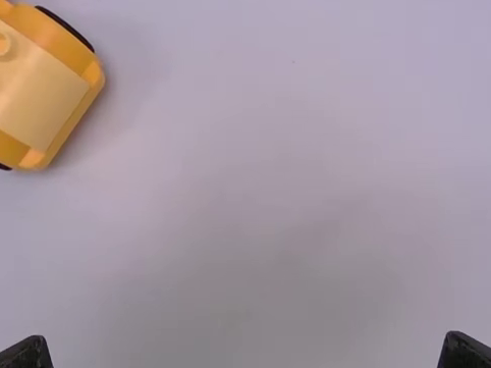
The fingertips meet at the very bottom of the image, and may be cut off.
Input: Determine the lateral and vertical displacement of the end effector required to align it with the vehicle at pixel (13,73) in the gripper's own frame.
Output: Move the gripper 3.1 in to the left and 2.2 in up.
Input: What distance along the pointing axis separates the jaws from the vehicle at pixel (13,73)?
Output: Roughly 2.8 in.
